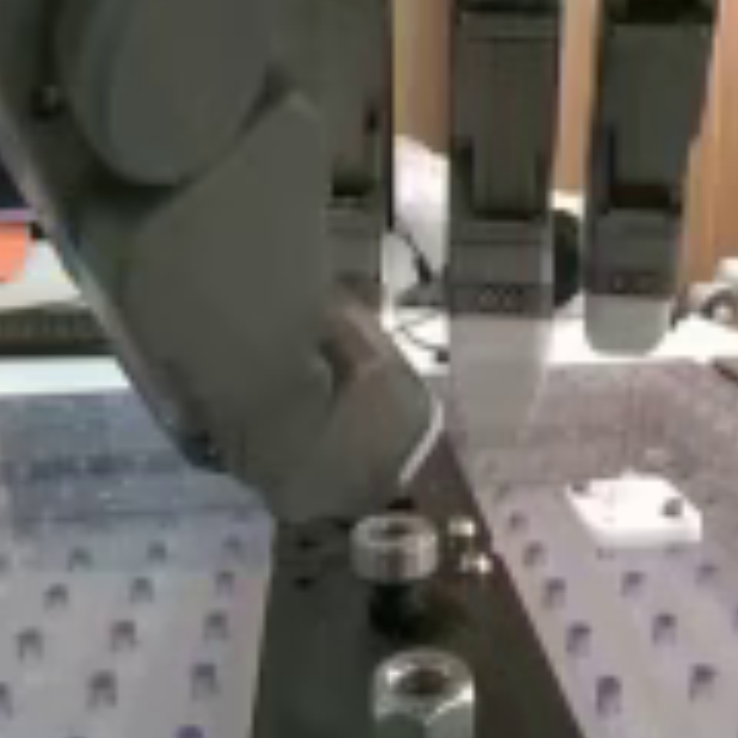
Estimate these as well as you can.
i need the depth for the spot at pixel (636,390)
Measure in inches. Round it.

18 inches

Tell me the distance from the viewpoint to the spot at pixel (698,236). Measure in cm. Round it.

275 centimetres

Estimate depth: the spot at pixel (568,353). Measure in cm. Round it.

86 centimetres

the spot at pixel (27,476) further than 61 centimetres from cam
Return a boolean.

false

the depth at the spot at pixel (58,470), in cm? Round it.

37 centimetres

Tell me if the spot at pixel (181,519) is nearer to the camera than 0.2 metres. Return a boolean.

false

